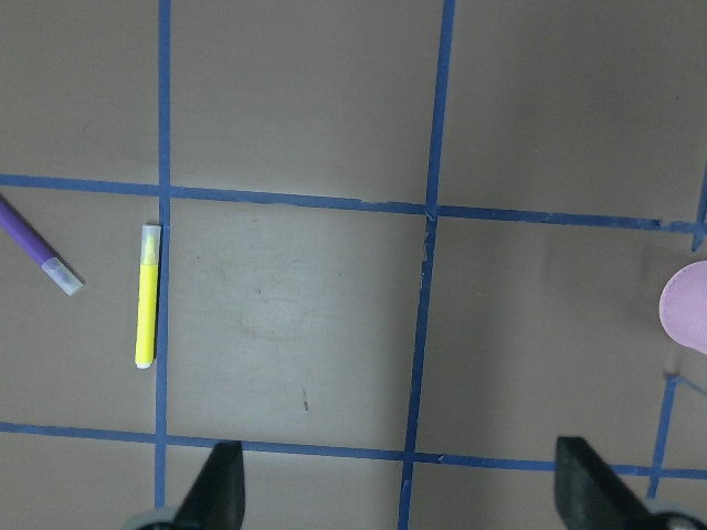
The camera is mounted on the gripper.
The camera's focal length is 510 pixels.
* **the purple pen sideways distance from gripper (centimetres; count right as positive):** -32
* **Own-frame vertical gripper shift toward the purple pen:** up
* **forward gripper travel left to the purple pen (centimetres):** 31
